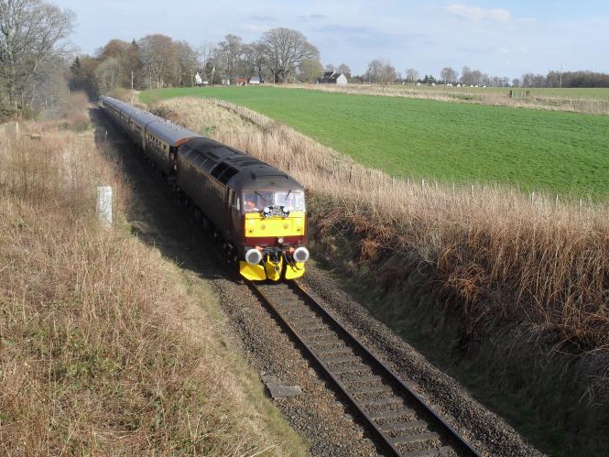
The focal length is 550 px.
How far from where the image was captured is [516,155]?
2596cm

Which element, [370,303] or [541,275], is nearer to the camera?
[541,275]

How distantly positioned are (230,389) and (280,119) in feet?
115

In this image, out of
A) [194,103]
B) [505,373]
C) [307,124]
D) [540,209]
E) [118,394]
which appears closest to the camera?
[118,394]

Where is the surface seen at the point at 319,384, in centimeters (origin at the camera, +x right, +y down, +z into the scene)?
(24, 259, 910)

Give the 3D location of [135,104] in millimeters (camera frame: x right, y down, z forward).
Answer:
(-19175, -14058, 62888)

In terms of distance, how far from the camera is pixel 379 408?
847 cm

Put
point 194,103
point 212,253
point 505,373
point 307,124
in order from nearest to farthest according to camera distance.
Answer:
1. point 505,373
2. point 212,253
3. point 307,124
4. point 194,103

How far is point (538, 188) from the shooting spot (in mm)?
19145

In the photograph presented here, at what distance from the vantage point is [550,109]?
4569 centimetres

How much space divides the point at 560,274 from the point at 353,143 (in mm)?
22239

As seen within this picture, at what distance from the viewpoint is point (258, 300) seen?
41.7 ft

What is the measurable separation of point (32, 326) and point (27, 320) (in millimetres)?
127

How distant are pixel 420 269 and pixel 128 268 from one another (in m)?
6.50

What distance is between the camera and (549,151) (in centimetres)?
2639

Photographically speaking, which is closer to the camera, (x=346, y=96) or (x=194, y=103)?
(x=194, y=103)

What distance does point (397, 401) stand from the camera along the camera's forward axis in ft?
28.3

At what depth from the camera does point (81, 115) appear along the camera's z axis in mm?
43696

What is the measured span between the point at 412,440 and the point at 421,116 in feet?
127

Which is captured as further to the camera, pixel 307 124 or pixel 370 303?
pixel 307 124

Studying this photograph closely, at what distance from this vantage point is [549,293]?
9.57 meters

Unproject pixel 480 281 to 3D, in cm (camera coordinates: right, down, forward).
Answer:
(352, 106, 1101)

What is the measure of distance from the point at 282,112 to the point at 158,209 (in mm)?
27530
